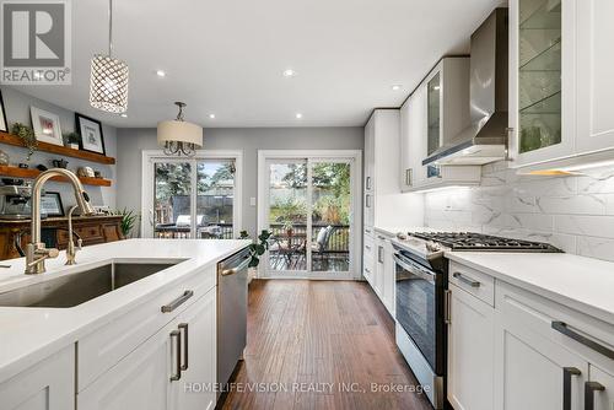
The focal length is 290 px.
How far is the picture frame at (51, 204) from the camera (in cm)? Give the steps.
Edges: (52, 191), (52, 216)
True span ≈ 32.0 cm
Span in pixels = 216 - 191 = 25 px
Depth = focal length * true span / span in pixels = 290 * 32.0 / 25 = 371.2 cm
